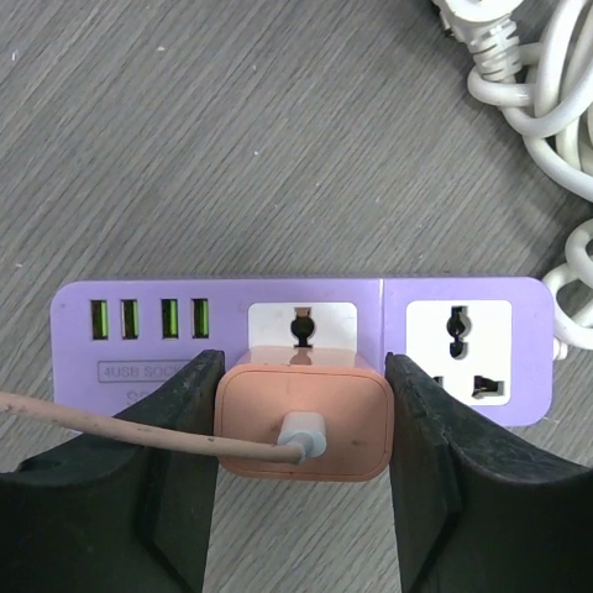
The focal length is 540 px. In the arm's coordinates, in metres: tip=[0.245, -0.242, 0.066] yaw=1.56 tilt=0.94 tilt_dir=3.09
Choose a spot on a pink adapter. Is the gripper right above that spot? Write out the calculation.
Pink adapter: pixel (309, 395)
Where the gripper would land: (302, 363)
Offset right in the picture: about 0.001 m
Offset up in the picture: about -0.006 m
Picture right, in the arm's axes = (cos(yaw), sin(yaw)) = (cos(1.56), sin(1.56)) = (0.011, 1.000)
Picture up, in the arm's axes = (-sin(yaw), cos(yaw)) = (-1.000, 0.011)
Move = offset right * picture right + offset up * picture up = 0.001 * (0.011, 1.000) + (-0.006) * (-1.000, 0.011) = (0.006, 0.001) m
New position = tip + move = (0.245, -0.242) + (0.006, 0.001) = (0.251, -0.241) m
Distance to move = sqrt(0.006^2 + 0.001^2) = 0.006 m
Lined up (within 0.02 m)? 0.006 < 0.02, so yes
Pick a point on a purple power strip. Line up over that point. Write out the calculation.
Purple power strip: pixel (113, 370)
Where the gripper would land: (302, 363)
Offset right in the picture: about -0.058 m
Offset up in the picture: about -0.003 m
Picture right, in the arm's axes = (cos(yaw), sin(yaw)) = (cos(1.56), sin(1.56)) = (0.011, 1.000)
Picture up, in the arm's axes = (-sin(yaw), cos(yaw)) = (-1.000, 0.011)
Move = offset right * picture right + offset up * picture up = -0.058 * (0.011, 1.000) + (-0.003) * (-1.000, 0.011) = (0.002, -0.058) m
New position = tip + move = (0.245, -0.242) + (0.002, -0.058) = (0.247, -0.300) m
Distance to move = sqrt(0.002^2 + (-0.058)^2) = 0.058 m
Lined up to begin with (within 0.02 m)? 0.058 >= 0.02, so no
